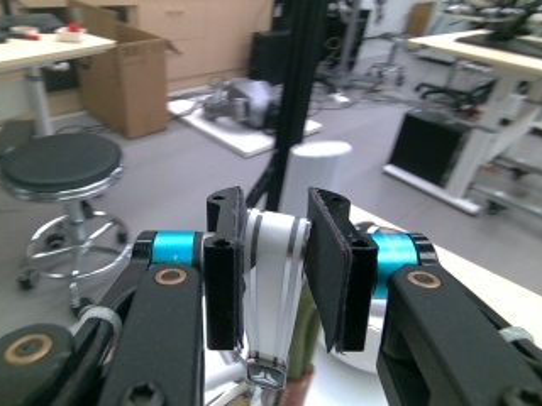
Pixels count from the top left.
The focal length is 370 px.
the point at (383,22) camera range (feet): 12.5
farthest of the point at (199,48) and the white tube seen at (270,286): point at (199,48)
estimated depth of the point at (449,127) (feet): 6.0
farthest of the point at (192,195) and the point at (27,149): point at (192,195)
depth of the point at (464,207) (feet): 6.0
the white tube seen at (270,286) / the point at (383,22) distance (feet): 14.1
depth of the point at (495,66) (feet): 5.2
point-to-point distance the point at (199,48)–the point at (27,149) (feet): 6.9
